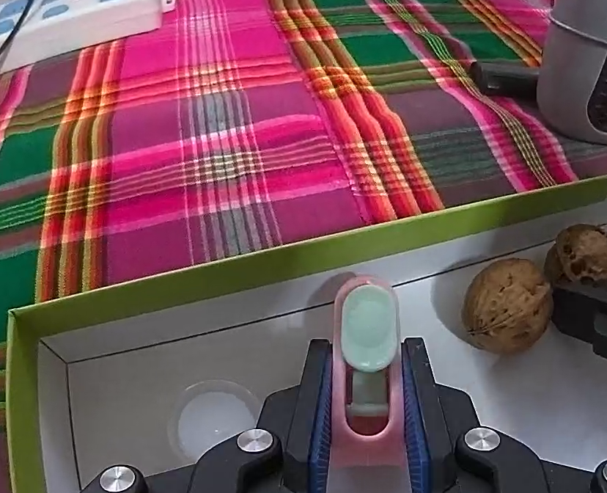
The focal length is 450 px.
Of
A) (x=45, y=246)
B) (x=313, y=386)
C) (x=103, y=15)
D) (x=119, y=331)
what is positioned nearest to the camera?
(x=313, y=386)

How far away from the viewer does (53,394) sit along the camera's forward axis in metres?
0.114

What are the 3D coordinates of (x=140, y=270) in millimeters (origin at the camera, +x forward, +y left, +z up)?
(152, 58, -8)

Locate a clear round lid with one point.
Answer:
[213,418]

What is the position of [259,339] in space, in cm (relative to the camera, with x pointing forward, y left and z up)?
(13.6, 1.4, -2.8)

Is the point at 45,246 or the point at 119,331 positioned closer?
the point at 119,331

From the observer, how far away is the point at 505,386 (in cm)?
12.6

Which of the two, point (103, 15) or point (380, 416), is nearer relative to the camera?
point (380, 416)

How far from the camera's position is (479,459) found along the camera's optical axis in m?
0.069

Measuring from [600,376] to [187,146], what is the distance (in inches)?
7.27

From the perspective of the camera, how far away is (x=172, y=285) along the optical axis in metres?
0.114

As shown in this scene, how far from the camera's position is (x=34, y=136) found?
19.5 centimetres

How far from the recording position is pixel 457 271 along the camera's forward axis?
148 millimetres

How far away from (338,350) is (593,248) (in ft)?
0.294

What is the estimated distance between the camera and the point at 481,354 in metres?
0.132

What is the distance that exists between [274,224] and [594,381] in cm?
12.7

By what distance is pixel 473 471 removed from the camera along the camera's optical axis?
70mm

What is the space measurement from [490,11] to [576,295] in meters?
0.257

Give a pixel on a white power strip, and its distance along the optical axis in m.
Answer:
(26, 36), 0.225 m
